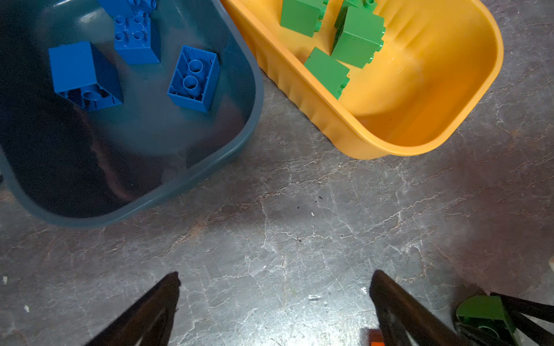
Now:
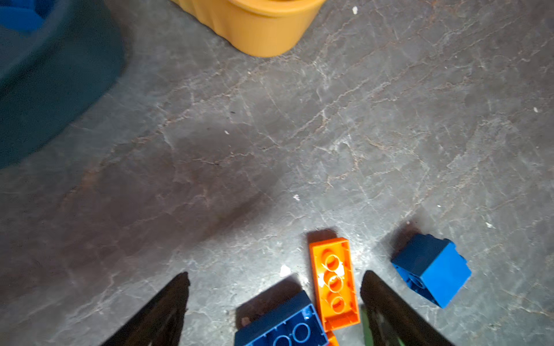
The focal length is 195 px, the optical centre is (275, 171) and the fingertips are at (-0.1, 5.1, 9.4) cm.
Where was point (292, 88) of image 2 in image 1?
[374, 186]
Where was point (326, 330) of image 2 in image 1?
out of view
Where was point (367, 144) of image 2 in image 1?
[437, 253]
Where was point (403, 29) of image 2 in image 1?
[482, 152]
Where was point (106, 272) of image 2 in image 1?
[191, 316]
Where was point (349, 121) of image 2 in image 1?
[422, 227]
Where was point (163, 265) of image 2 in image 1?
[237, 323]
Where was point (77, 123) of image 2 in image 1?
[201, 182]
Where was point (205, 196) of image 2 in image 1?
[284, 267]
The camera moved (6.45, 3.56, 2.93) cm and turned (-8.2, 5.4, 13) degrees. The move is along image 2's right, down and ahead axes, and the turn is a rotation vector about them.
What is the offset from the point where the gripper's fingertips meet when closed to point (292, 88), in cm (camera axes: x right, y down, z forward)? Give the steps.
In image 1: (374, 186)
Lens distortion: small
With the camera's turn undone = (374, 186) rotated by (8.2, -5.4, -13) degrees = (350, 138)
Parallax in x = 350 - 292 = 58 px
Pixels from centre = 350 - 275 = 75 px
Depth = (focal length * move right - pixels from centre * move ahead) / parallax = (195 * 6.45 - 75 * 2.93) / 58 = (1257.75 - 219.75) / 58 = 1038 / 58 = 17.9 cm
Right of the camera ~ 1.6 cm
Down from the camera ~ -7.2 cm
From the fingertips = (right, down, depth) - fingertips = (1.6, -7.2, 17.9) - (-0.1, 5.1, 9.4) = (1.7, -12.3, 8.5) cm
Between the fingers? no
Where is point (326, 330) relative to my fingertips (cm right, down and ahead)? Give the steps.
In image 1: out of view, so can't triangulate
Depth ~ 15.5 cm
Right of the camera ~ 4.1 cm
Down from the camera ~ 11.9 cm
From the fingertips = (right, down, depth) - fingertips = (4.1, 11.9, 15.5) - (-0.1, 5.1, 9.4) = (4.2, 6.8, 6.1) cm
Between the fingers? no
